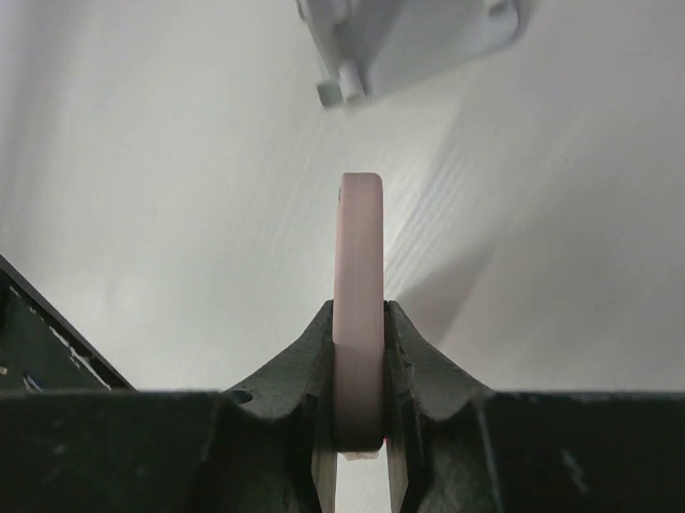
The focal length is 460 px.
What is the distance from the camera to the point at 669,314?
20.0 centimetres

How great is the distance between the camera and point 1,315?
466 millimetres

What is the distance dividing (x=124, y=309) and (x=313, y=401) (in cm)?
35.6

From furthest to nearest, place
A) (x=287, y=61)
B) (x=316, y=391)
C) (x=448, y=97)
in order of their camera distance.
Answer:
(x=287, y=61), (x=448, y=97), (x=316, y=391)

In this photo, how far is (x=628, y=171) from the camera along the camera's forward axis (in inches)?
8.04

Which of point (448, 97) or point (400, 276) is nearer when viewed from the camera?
point (448, 97)

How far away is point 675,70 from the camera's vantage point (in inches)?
7.57

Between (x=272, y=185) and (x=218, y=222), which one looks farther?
(x=218, y=222)

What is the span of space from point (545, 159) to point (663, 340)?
0.327 feet

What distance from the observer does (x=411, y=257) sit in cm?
25.9

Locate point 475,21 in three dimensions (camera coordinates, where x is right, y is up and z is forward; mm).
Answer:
(67, 118, 229)

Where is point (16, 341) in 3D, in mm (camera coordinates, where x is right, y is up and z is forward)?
(-314, -82, 461)

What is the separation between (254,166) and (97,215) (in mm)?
168

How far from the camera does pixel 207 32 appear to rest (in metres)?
0.319

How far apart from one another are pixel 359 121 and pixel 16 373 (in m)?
0.424

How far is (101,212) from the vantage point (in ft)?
1.276

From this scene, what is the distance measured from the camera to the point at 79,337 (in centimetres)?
42.5
